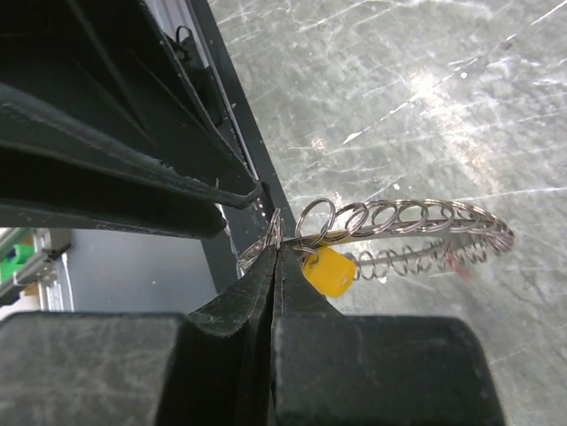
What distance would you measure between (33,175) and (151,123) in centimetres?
4.0

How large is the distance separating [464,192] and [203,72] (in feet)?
1.522

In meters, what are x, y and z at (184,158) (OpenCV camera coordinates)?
(-0.032, -0.016, 0.104)

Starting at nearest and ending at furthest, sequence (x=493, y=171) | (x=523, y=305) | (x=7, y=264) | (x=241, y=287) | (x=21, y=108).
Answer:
(x=21, y=108), (x=241, y=287), (x=523, y=305), (x=493, y=171), (x=7, y=264)

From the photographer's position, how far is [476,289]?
345 mm

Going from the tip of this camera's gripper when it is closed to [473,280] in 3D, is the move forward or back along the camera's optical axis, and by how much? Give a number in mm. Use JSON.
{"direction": "forward", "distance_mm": 198}

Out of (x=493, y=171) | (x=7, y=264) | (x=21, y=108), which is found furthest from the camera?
(x=7, y=264)

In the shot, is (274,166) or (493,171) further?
(274,166)

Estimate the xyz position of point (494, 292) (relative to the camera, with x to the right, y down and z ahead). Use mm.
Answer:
(200, 79, 337)

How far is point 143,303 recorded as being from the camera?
57.4 cm

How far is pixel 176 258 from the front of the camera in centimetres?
55.2

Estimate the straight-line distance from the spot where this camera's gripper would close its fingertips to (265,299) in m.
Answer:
0.060

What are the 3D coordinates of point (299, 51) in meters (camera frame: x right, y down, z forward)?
(0.014, -0.232, 0.503)

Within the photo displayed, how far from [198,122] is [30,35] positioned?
0.158 feet

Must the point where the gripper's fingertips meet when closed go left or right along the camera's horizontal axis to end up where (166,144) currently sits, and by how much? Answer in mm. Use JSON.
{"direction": "left", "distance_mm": 31}

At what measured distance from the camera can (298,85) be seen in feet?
1.622

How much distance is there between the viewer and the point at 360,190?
42.2cm

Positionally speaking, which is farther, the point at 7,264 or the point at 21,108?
the point at 7,264

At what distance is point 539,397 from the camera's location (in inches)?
12.10

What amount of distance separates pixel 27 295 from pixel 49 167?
85.7 centimetres

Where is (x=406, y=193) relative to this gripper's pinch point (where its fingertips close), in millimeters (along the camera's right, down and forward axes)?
(137, -38, 246)

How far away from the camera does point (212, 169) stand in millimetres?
109

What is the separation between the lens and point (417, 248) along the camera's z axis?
0.379m

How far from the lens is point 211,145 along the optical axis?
11.4 centimetres

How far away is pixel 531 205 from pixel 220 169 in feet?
1.114

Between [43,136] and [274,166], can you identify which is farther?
[274,166]

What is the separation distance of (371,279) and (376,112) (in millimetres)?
202
